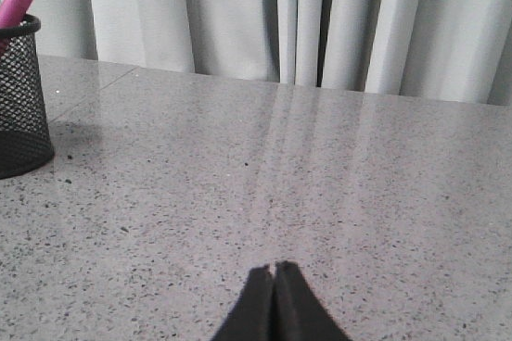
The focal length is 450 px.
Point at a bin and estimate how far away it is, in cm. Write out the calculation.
Location: (8, 102)
Opposite edges: (14, 18), (14, 175)
Apparent span = 175 - 18 = 157 px
Actual span ≈ 10.8 cm
Depth = focal length × actual span / apparent span = 450 × 10.8 / 157 = 31.0 cm
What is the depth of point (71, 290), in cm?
22.3
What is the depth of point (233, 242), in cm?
27.1
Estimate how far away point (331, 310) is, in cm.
22.7
